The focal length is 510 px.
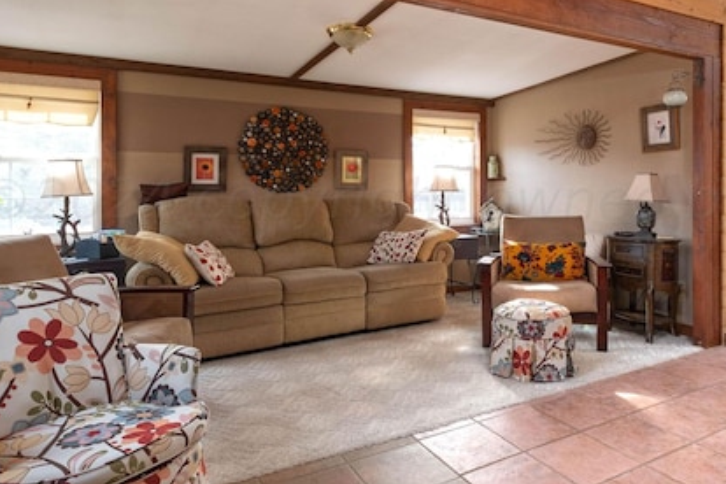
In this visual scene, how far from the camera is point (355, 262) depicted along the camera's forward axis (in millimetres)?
4741

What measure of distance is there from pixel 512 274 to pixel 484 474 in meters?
2.07

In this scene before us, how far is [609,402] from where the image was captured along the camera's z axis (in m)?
2.62

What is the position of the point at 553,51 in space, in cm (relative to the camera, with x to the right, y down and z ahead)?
(161, -160, 405)

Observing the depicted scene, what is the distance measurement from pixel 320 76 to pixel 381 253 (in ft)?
5.96

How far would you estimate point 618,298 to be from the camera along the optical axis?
3991mm

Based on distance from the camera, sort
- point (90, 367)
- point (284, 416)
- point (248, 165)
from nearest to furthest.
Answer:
point (90, 367) → point (284, 416) → point (248, 165)

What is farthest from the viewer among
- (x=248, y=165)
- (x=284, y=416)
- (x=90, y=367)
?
(x=248, y=165)

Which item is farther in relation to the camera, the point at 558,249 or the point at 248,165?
the point at 248,165

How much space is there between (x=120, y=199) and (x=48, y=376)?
3054mm

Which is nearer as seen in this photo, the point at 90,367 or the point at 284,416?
the point at 90,367

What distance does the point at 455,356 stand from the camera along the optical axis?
349cm

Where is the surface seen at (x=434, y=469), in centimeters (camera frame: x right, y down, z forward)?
(30, 91, 213)

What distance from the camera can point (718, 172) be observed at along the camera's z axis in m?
3.23

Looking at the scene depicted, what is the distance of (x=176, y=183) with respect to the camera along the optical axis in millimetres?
4747

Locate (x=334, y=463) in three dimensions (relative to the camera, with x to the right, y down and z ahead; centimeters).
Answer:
(-10, 91, 224)

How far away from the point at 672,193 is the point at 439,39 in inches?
85.9

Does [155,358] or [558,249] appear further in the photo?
[558,249]

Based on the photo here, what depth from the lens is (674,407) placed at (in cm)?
250

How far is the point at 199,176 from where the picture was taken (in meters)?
4.85

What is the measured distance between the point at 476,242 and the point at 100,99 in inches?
141

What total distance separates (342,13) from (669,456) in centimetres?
298

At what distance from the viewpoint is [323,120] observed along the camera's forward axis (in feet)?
17.2
